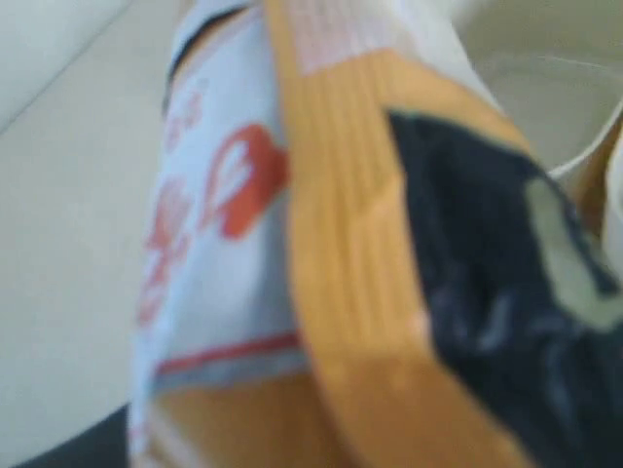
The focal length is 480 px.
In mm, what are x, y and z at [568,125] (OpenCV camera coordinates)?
(229, -78, 427)

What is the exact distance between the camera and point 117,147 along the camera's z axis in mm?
696

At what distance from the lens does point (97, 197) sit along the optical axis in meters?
0.650

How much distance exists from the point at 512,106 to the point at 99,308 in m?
0.485

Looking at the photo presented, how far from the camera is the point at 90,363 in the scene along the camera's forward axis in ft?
1.657

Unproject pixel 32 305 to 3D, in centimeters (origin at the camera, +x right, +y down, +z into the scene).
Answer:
(-33.4, 11.1, 58.4)

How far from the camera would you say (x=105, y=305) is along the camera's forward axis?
541 mm

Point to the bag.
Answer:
(341, 245)

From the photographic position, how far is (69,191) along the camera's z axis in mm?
680

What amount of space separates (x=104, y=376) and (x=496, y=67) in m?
0.508

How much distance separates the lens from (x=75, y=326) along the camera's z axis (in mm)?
541

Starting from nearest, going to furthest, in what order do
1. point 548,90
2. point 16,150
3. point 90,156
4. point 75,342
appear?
point 548,90 < point 75,342 < point 90,156 < point 16,150

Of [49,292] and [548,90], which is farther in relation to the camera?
[49,292]

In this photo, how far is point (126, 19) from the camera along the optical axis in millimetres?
900

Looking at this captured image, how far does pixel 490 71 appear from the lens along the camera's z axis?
496 millimetres

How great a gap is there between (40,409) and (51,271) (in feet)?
0.570

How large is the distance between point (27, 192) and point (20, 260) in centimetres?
12.8

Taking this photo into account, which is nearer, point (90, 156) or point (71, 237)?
point (71, 237)
